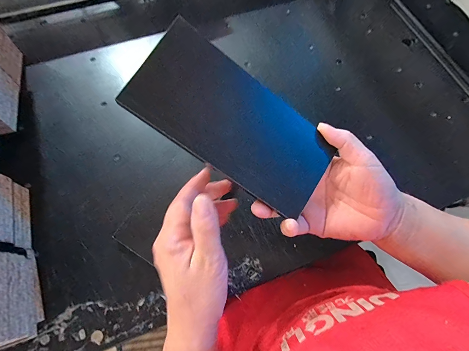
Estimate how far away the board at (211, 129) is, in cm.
23.2
